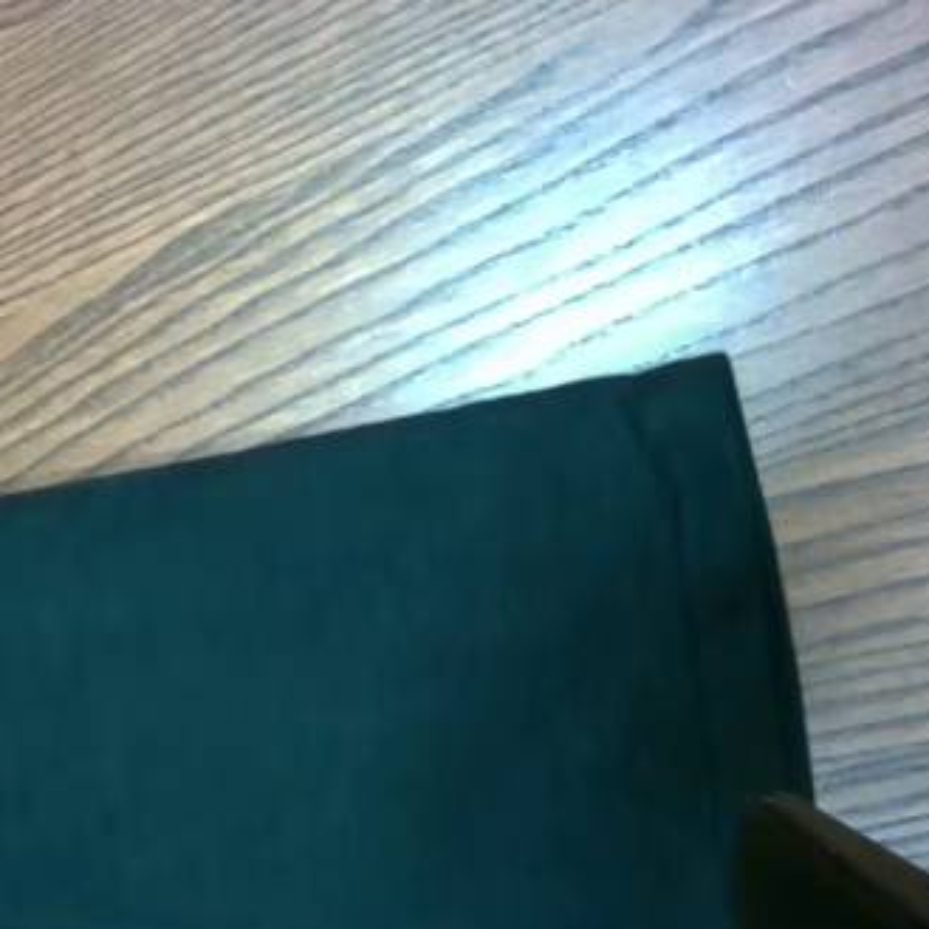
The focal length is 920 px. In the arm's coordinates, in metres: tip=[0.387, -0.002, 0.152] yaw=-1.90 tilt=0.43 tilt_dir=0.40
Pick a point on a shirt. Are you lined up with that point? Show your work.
Shirt: at (249, 622)
Spot straight below the gripper: (528, 577)
Gap right in the picture ≈ -0.081 m
Gap up in the picture ≈ -0.019 m
Picture right, in the arm's axes = (cos(yaw), sin(yaw)) = (cos(-1.90), sin(-1.90)) = (-0.323, -0.946)
Picture up, in the arm's axes = (-sin(yaw), cos(yaw)) = (0.946, -0.323)
Move = gap right * picture right + gap up * picture up = -0.081 * (-0.323, -0.946) + (-0.019) * (0.946, -0.323) = (0.008, 0.083) m
Goal = tip + move = (0.387, -0.002) + (0.008, 0.083) = (0.395, 0.081) m
Length of the move = sqrt(0.008^2 + 0.083^2) = 0.083 m
Lined up (within 0.02 m)? 0.083 >= 0.02, so no
